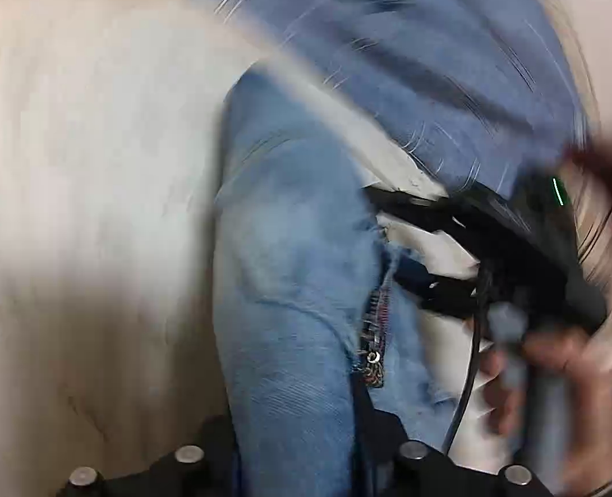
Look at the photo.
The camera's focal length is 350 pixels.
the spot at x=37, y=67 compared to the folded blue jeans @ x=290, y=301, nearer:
the folded blue jeans @ x=290, y=301
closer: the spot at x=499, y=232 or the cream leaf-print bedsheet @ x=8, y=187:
the cream leaf-print bedsheet @ x=8, y=187
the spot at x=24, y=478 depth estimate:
72mm
